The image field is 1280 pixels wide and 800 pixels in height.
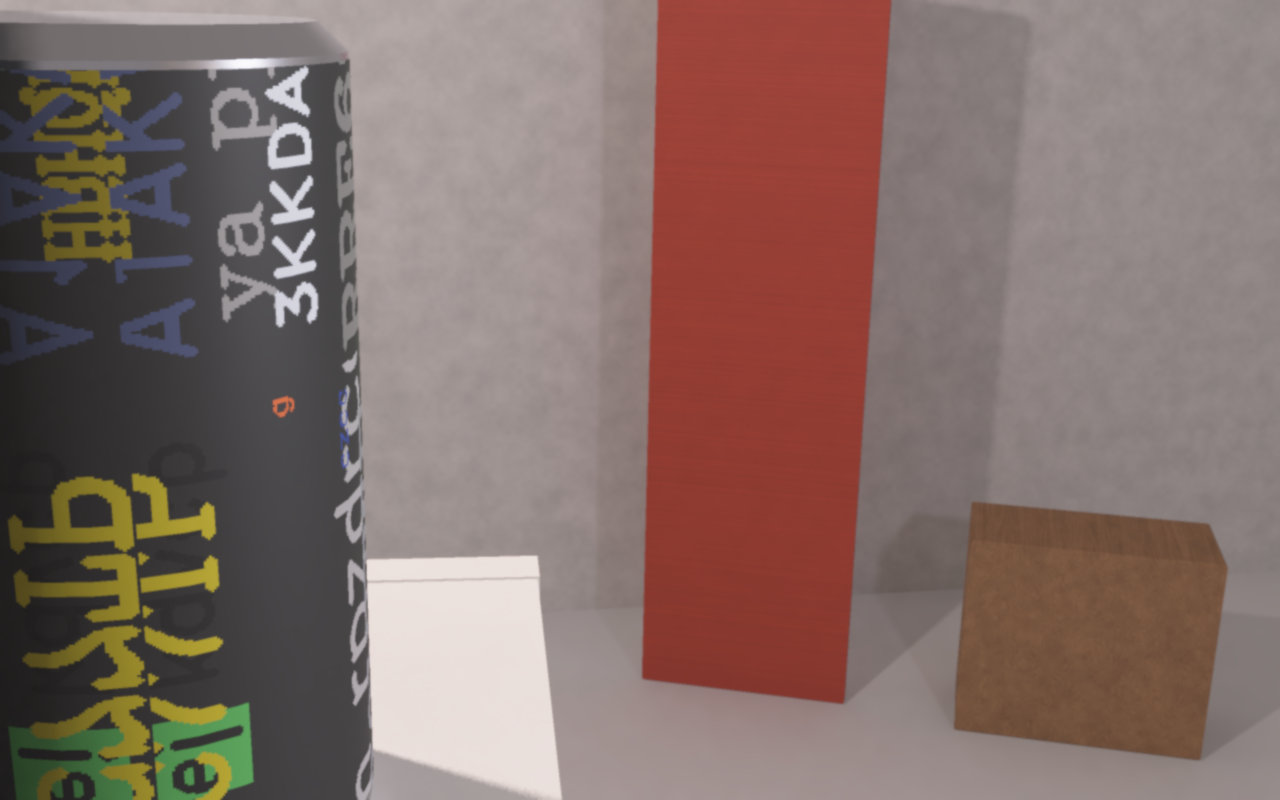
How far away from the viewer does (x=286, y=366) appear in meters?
0.188

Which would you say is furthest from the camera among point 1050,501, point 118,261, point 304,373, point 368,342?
point 1050,501

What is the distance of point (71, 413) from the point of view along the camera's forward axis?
0.175 m

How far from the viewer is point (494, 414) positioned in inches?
128.07

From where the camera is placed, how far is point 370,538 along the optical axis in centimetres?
328.2

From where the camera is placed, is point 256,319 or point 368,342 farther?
point 368,342

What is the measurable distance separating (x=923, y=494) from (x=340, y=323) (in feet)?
11.126

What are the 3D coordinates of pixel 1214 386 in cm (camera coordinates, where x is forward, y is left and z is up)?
(356.4, -141.6, 3.3)

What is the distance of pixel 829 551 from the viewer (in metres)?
2.915

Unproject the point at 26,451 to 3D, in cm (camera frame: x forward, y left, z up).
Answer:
(17.6, 7.5, -0.6)

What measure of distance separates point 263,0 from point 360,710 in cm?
292.8

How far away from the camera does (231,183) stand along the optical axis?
177 millimetres

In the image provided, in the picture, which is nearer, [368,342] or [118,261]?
[118,261]

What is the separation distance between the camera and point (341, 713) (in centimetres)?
21.1

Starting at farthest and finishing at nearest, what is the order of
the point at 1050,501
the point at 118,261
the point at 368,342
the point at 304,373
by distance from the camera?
the point at 1050,501 → the point at 368,342 → the point at 304,373 → the point at 118,261

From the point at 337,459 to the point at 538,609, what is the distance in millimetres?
112

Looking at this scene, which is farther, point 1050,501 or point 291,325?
point 1050,501

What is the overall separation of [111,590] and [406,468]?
3.106m

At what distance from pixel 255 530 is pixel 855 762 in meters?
2.716

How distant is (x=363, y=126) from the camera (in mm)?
3028

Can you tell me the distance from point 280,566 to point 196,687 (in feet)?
0.062

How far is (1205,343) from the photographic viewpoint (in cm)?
352.6

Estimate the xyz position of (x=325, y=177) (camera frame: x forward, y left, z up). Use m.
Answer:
(0.191, 0.041, 0.029)
